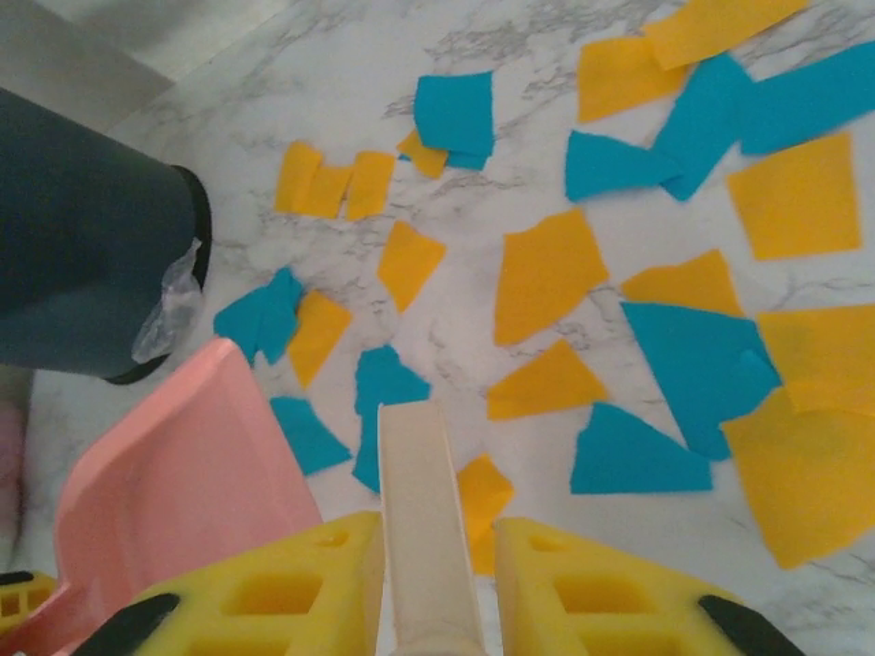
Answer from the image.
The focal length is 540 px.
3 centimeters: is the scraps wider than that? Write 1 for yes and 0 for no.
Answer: 1
